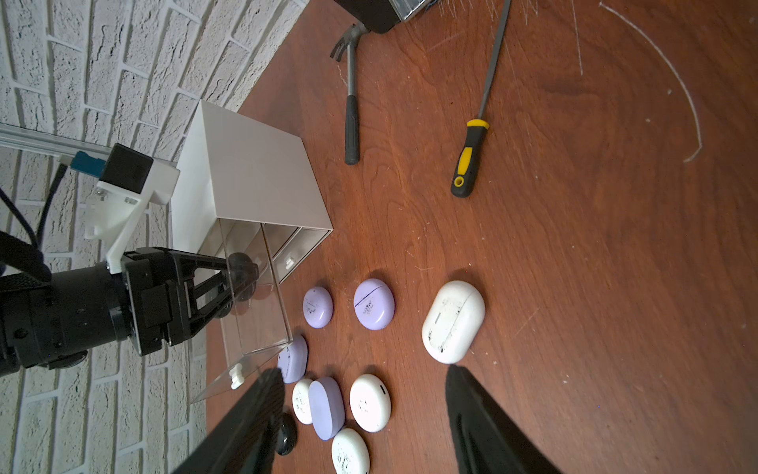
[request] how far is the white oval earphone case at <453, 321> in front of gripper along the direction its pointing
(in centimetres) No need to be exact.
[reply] 10 cm more.
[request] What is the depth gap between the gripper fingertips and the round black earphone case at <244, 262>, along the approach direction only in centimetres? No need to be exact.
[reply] Still 17 cm.
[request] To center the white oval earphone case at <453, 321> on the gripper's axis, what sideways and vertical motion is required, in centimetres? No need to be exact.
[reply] Move 7 cm right and 6 cm down.
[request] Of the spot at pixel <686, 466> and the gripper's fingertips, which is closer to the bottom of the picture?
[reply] The spot at pixel <686, 466> is nearer the bottom of the picture than the gripper's fingertips.
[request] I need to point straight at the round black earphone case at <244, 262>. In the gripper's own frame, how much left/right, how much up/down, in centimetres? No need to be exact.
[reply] Move 12 cm left and 6 cm down.
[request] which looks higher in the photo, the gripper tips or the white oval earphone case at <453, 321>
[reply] In the photo, the white oval earphone case at <453, 321> appears higher than the gripper tips.
